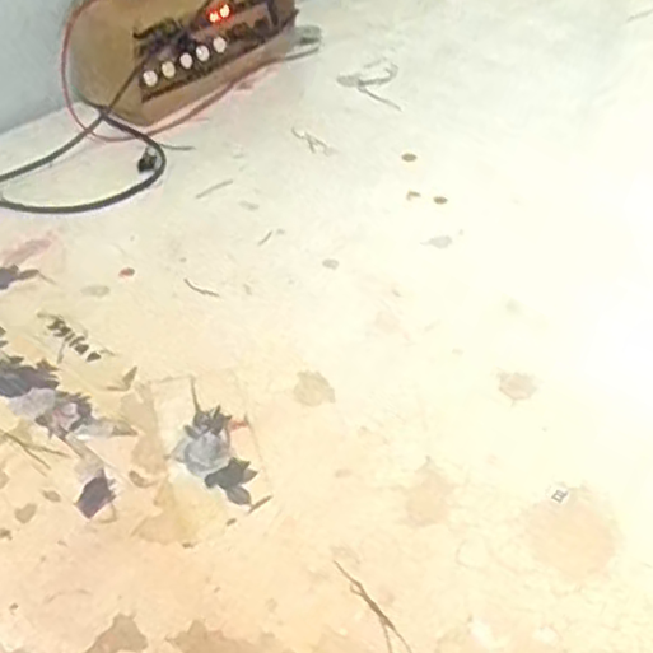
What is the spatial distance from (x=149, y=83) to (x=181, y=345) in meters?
0.26

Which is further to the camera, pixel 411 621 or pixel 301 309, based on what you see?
pixel 301 309

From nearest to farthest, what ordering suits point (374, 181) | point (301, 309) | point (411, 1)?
point (301, 309) → point (374, 181) → point (411, 1)

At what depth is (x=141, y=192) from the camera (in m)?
0.59

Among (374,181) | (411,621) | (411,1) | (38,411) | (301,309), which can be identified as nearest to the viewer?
(411,621)

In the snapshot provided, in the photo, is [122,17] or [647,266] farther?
[122,17]

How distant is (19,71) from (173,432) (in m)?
0.36

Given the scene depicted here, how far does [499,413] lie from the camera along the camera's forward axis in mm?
425

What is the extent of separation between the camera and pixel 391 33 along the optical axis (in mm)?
751

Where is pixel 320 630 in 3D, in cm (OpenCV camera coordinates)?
(-0.3, 12.5, 33.8)

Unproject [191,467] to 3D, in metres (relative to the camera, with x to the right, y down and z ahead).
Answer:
(-0.066, 0.069, 0.405)

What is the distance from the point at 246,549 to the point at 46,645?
0.300 ft

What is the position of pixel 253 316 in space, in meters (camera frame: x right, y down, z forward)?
(-0.042, -0.006, 0.488)

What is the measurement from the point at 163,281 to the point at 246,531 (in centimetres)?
19.3

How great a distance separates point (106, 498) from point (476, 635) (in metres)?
0.18

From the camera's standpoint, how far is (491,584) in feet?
1.15

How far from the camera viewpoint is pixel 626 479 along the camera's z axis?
39.1 centimetres

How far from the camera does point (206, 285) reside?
513mm

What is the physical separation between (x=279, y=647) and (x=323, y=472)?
0.09 meters

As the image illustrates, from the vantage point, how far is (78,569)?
0.37 meters

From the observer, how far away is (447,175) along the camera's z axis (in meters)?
0.59

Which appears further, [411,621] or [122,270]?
[122,270]

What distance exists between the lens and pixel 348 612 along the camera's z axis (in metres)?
0.34
